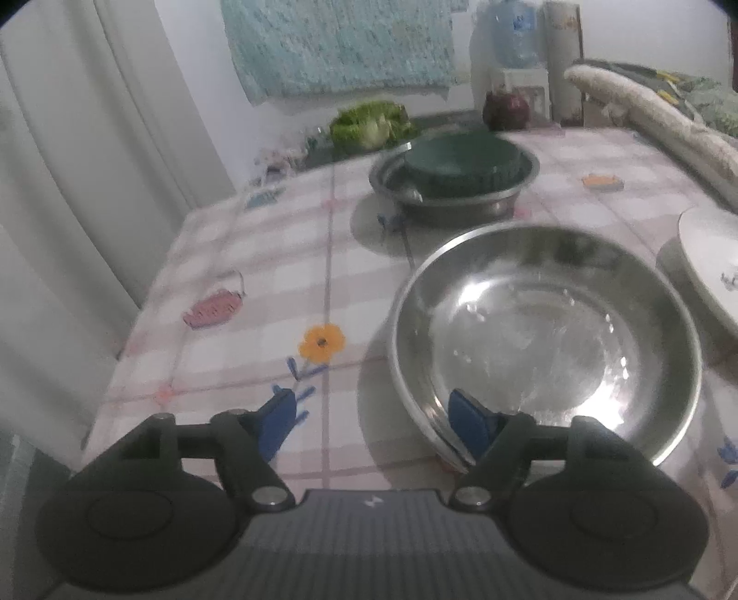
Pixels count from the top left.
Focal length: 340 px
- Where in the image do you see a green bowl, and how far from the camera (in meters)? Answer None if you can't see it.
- 466,162, 0.325 m
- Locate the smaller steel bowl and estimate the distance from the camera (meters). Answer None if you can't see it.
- 457,203, 0.265 m
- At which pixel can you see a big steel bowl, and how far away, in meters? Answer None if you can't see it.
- 544,342, 0.204 m
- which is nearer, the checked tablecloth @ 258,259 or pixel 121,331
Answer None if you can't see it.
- the checked tablecloth @ 258,259
